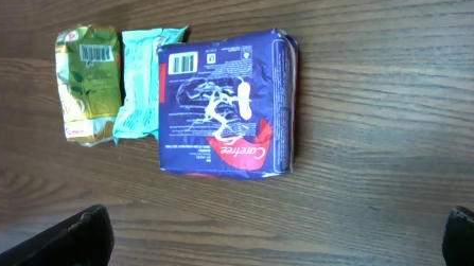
Should a centred tool travel towards or away from the left side of the frame to grab the barcode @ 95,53?
[A] away from [B] towards
B
Which half, top or bottom, does the barcode occupy after the frame is given a three-quarter turn clockwise?
[A] top [B] bottom
B
From the camera's perspective, if the gripper moves sideways to knock the teal packet @ 136,123 aside, is the gripper side closest to the teal packet @ 136,123 its left or right?
[A] right [B] left
B
If the photo were rotated 360 degrees, which side would the teal packet @ 136,123 end up on, right or left?
[A] right [B] left
B
